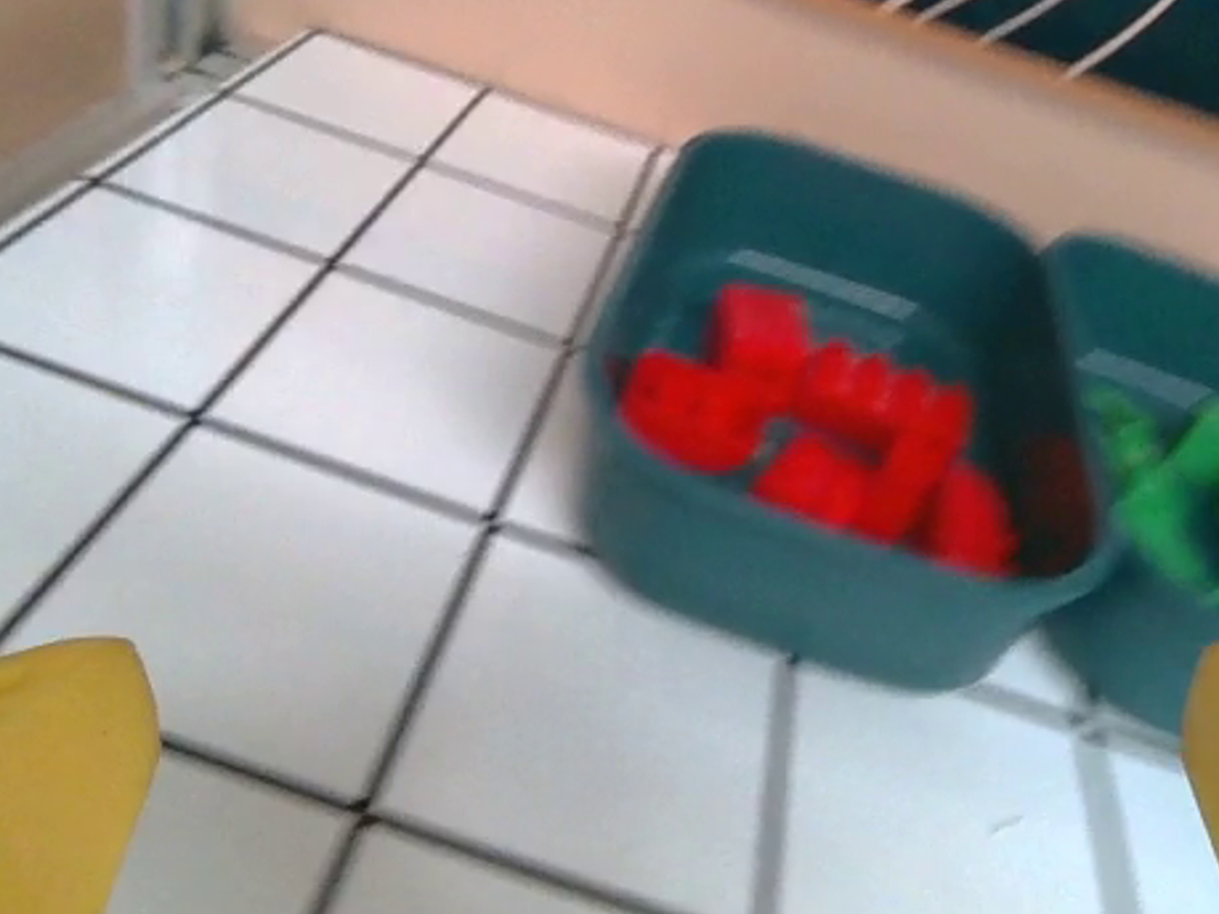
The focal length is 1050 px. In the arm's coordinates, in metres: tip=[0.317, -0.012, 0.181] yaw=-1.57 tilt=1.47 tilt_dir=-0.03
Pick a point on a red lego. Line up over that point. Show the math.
Red lego: at (813, 479)
Spot straight below the gripper: below the picture
Gap right in the picture ≈ 0.095 m
Gap up in the picture ≈ 0.207 m
Picture right, in the arm's axes = (cos(yaw), sin(yaw)) = (cos(-1.57), sin(-1.57)) = (0.001, -1.000)
Picture up, in the arm's axes = (-sin(yaw), cos(yaw)) = (1.000, 0.001)
Move = gap right * picture right + gap up * picture up = 0.095 * (0.001, -1.000) + 0.207 * (1.000, 0.001) = (0.207, -0.095) m
New position = tip + move = (0.317, -0.012) + (0.207, -0.095) = (0.524, -0.107) m
Distance to move = sqrt(0.207^2 + (-0.095)^2) = 0.228 m
Lined up before moving (within 0.02 m)? 0.228 >= 0.02, so no
